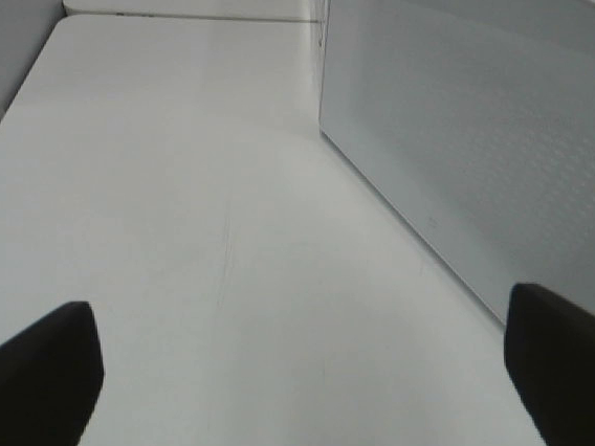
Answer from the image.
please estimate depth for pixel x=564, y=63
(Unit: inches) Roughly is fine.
The range from the camera to pixel x=564, y=63 is 11 inches.
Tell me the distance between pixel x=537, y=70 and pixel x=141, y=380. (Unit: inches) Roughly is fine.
Pixel x=537, y=70 and pixel x=141, y=380 are 13 inches apart.
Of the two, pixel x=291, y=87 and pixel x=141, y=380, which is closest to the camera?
Looking at pixel x=291, y=87 and pixel x=141, y=380, what sits nearer the lens is pixel x=141, y=380.
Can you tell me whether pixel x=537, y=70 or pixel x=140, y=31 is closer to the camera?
Measured from the camera, the closer of pixel x=537, y=70 and pixel x=140, y=31 is pixel x=537, y=70.
